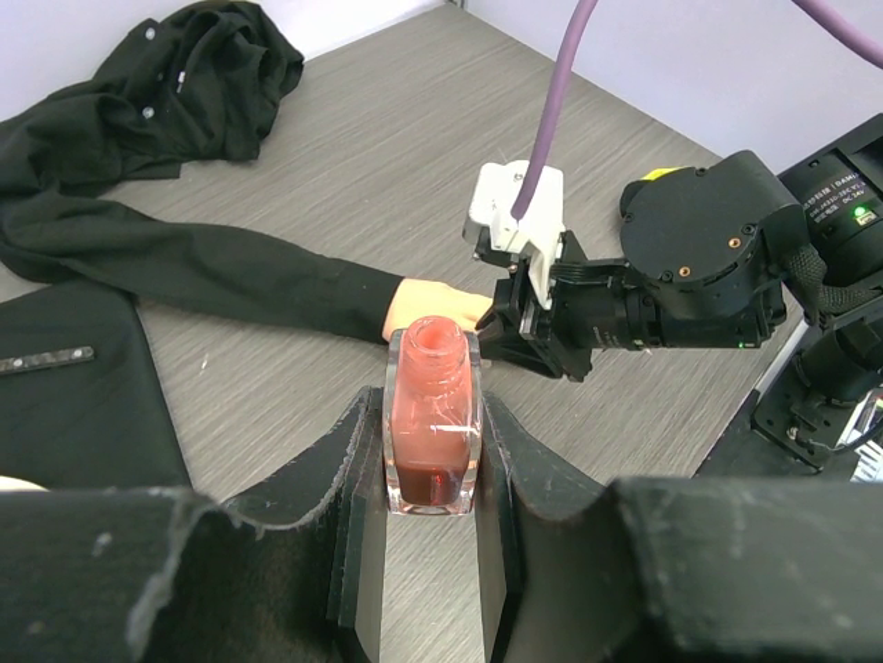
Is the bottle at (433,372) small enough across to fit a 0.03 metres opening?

Yes.

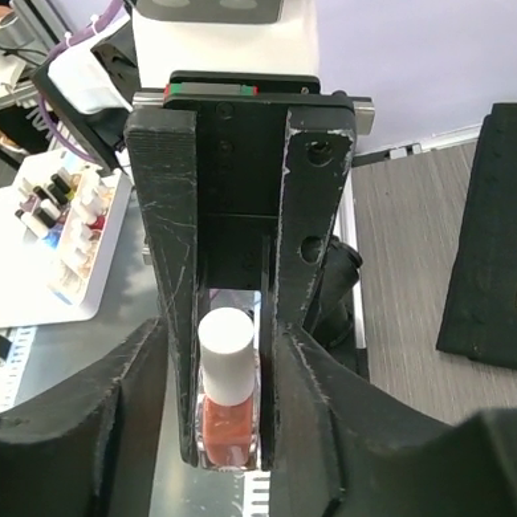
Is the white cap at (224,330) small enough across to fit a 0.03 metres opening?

Yes.

